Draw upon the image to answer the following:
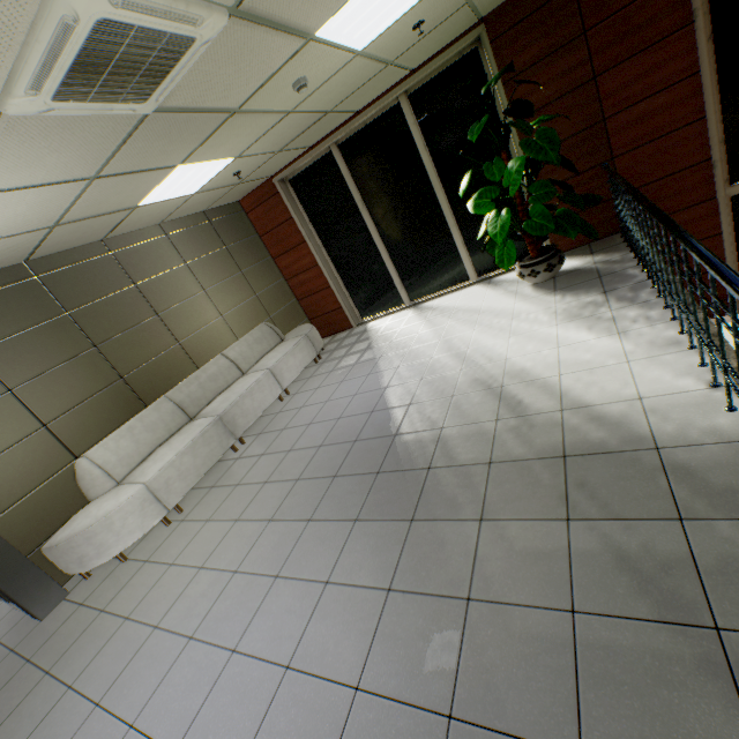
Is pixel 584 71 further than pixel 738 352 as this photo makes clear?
Yes

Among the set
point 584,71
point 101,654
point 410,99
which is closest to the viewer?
point 101,654

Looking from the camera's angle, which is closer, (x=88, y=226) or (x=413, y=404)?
(x=413, y=404)

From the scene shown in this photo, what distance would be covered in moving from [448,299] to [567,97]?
313 centimetres

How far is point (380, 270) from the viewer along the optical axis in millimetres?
7324

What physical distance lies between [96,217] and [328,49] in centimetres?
312

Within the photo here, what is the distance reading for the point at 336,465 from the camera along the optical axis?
3.68 m

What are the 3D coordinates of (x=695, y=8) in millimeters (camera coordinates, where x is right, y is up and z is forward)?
(3593, 3975, 4070)

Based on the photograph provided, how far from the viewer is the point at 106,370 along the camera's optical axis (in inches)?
190

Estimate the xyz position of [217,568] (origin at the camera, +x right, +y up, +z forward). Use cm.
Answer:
(-131, -172, 319)

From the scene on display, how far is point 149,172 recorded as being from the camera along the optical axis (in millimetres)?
3826

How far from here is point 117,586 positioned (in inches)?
146

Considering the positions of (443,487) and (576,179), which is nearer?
(443,487)

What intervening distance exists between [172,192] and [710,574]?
6.04 meters

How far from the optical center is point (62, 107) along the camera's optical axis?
215 centimetres

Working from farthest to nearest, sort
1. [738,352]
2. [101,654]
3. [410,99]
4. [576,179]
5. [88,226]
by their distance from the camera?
[410,99], [576,179], [88,226], [101,654], [738,352]

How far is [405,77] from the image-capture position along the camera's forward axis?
5371mm

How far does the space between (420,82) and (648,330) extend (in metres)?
4.82

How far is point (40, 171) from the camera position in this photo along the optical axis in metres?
2.77

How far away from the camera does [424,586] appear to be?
2.15 metres

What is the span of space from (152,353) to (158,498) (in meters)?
2.18

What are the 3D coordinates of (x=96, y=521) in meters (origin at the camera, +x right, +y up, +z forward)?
(-2.84, -1.58, 3.84)

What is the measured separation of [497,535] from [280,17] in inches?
145
